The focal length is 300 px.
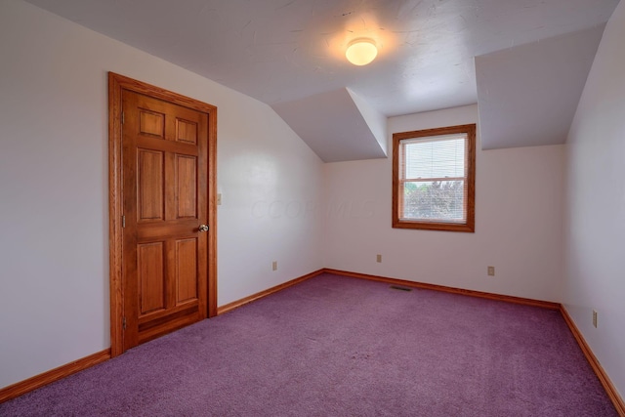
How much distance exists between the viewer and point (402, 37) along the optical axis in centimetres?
227

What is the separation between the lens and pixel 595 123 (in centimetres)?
225

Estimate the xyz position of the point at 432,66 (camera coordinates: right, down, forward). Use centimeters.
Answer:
(110, -131, 277)

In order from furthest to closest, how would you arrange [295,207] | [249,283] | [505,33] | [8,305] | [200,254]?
[295,207] > [249,283] > [200,254] > [505,33] > [8,305]

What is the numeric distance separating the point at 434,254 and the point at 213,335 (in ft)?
9.74

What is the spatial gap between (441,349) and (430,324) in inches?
19.5

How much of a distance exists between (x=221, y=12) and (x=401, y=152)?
3110 millimetres

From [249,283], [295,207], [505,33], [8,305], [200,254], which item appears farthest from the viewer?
[295,207]

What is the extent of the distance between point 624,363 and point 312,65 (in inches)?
118

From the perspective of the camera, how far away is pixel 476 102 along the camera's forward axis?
12.1ft

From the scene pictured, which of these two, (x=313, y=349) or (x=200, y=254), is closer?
(x=313, y=349)

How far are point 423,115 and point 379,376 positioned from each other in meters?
3.37

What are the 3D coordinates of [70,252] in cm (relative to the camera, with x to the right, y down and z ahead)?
(-171, 31, 212)

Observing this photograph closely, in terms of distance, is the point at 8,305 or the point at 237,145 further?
the point at 237,145

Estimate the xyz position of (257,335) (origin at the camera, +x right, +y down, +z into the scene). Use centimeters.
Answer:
(-50, 115, 271)

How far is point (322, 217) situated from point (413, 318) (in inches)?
92.1

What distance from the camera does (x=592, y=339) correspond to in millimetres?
2268

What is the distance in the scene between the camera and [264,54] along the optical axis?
252 cm

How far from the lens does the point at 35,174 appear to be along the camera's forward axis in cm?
195

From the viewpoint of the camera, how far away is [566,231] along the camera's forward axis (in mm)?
3162

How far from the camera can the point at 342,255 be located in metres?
4.93

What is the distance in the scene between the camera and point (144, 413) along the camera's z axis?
1.72m

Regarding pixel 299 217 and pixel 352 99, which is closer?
pixel 352 99
